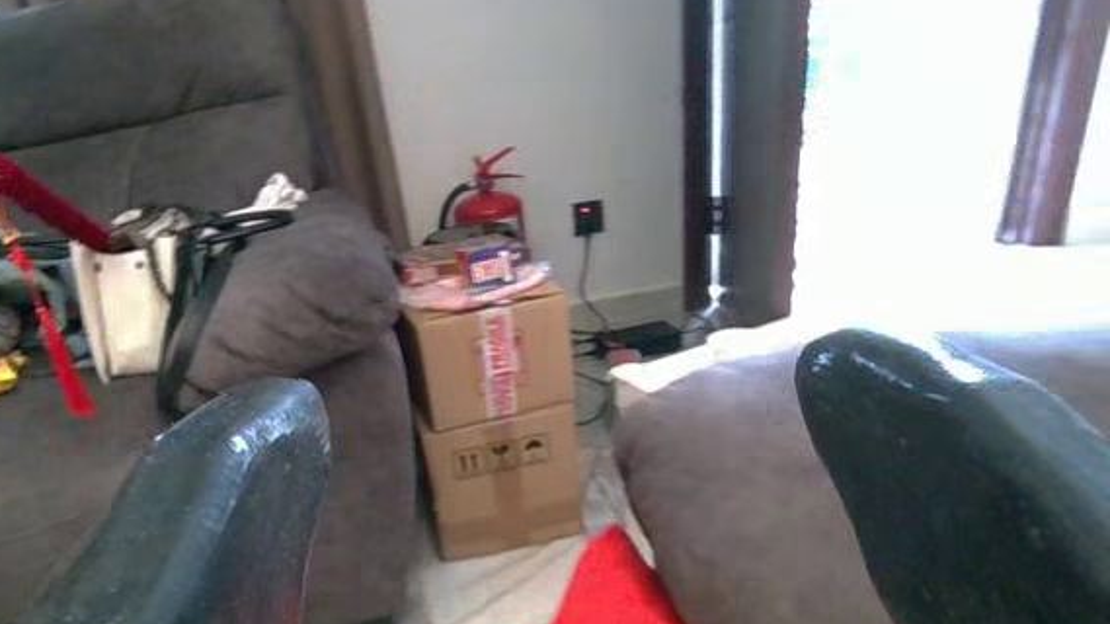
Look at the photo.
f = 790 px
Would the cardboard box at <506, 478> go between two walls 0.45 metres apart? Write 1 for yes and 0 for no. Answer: 1
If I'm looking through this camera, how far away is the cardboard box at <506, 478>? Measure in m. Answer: 1.194 metres.
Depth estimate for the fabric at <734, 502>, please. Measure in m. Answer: 0.417 metres.
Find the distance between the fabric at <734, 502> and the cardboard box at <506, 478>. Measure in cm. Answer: 78.4 centimetres.
